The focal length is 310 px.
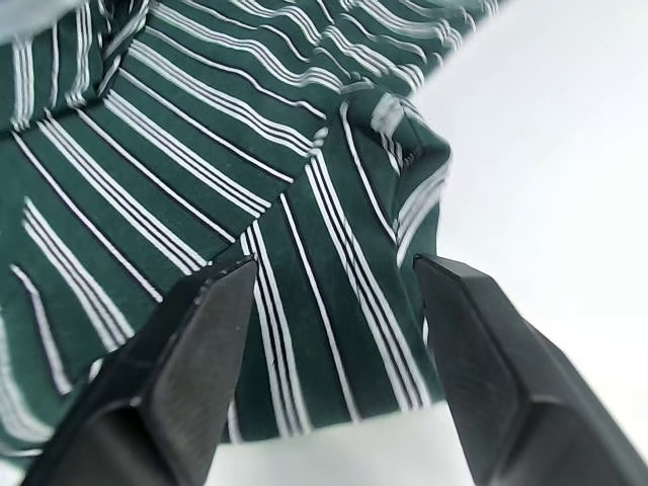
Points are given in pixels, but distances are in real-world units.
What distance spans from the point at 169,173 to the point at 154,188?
11mm

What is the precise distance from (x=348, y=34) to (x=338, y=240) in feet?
0.442

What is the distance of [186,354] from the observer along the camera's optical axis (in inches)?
2.30

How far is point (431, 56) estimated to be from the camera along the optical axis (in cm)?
17.0

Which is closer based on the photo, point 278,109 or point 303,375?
point 303,375

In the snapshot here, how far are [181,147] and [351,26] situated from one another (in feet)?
0.403

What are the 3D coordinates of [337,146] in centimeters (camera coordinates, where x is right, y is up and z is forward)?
(0.5, 5.1, 14.3)

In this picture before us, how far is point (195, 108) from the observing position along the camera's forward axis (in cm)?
17.4

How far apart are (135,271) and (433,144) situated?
0.144 meters

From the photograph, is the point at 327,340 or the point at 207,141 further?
the point at 207,141

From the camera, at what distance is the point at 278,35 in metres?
0.185

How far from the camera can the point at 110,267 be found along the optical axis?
14.1 cm

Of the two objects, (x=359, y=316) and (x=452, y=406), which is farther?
(x=359, y=316)

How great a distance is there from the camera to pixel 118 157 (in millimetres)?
168

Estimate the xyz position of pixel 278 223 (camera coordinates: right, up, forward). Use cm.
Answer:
(-2.2, 1.5, 13.8)

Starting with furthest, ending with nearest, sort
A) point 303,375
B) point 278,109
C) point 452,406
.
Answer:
1. point 278,109
2. point 303,375
3. point 452,406

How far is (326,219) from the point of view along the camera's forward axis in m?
0.132

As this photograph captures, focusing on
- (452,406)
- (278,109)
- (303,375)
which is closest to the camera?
(452,406)

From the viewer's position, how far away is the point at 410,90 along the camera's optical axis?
16.1cm

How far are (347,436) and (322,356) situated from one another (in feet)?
0.088

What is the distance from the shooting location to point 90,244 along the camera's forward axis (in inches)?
5.79

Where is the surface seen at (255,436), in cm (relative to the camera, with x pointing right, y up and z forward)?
(-2.5, -6.3, 10.8)

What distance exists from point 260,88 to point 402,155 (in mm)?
92
